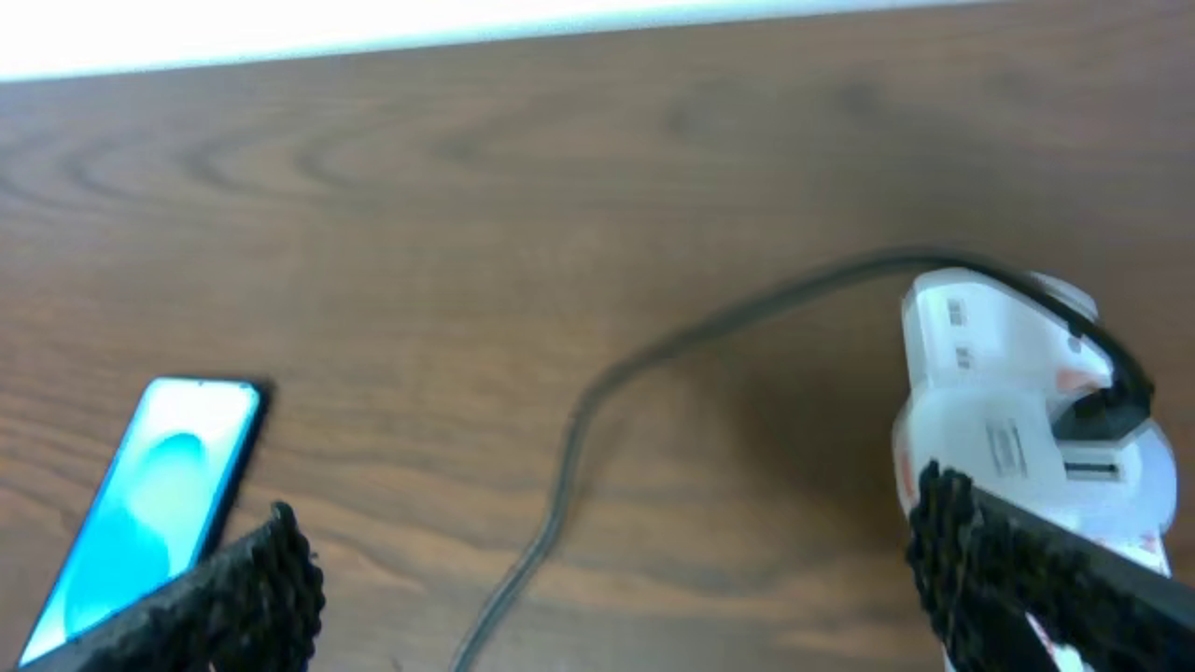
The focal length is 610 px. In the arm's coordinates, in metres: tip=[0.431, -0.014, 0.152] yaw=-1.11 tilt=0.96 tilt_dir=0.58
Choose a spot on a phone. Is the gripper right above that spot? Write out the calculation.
Phone: at (152, 529)
Where the gripper would land: (665, 630)
Error right in the image: about -0.236 m
Error up in the image: about 0.042 m
Image right, in the arm's axes = (cos(yaw), sin(yaw)) = (cos(-1.11), sin(-1.11)) = (0.445, -0.896)
Image up, in the arm's axes = (-sin(yaw), cos(yaw)) = (0.896, 0.445)
Move = error right * image right + error up * image up = -0.236 * (0.445, -0.896) + 0.042 * (0.896, 0.445) = (-0.067, 0.230) m
New position = tip + move = (0.431, -0.014) + (-0.067, 0.230) = (0.364, 0.216) m
Length of the move = sqrt((-0.067)^2 + 0.230^2) = 0.240 m
Lined up (within 0.02 m)? 0.240 >= 0.02, so no
